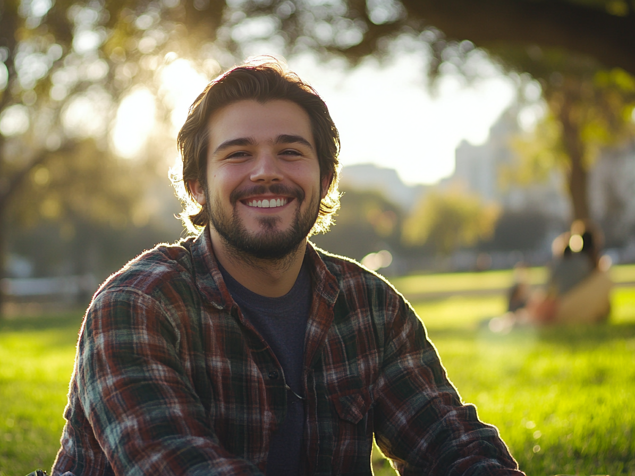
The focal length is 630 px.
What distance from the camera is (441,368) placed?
2742 millimetres

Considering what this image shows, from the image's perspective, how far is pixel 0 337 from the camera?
44.2 ft

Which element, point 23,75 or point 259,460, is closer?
point 259,460

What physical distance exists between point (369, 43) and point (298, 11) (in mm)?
2468

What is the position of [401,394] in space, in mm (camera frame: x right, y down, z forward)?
(348, 647, 2615)

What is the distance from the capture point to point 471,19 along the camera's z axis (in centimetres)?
648

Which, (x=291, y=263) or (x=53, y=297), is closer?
(x=291, y=263)

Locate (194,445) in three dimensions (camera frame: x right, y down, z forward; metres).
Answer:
(-0.36, 0.62, 1.88)

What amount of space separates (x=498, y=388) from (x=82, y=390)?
4832 millimetres

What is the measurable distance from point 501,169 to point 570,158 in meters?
8.02

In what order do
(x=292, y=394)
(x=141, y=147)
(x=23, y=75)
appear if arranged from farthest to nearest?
(x=141, y=147), (x=23, y=75), (x=292, y=394)

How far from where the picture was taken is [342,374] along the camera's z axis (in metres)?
2.51

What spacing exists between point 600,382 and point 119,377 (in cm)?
540

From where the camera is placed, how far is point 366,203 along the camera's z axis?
3106 inches

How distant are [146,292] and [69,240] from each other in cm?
5501

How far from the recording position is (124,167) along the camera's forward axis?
84.1 ft

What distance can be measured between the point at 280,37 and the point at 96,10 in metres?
3.38

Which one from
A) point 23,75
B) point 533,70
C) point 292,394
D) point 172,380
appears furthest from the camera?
point 23,75

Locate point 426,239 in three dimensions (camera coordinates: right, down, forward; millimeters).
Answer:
(13142, 227, 76643)

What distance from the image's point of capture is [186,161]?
2.96 meters

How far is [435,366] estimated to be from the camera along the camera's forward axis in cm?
272

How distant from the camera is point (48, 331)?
14.9 meters

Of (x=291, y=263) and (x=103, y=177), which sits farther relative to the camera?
(x=103, y=177)
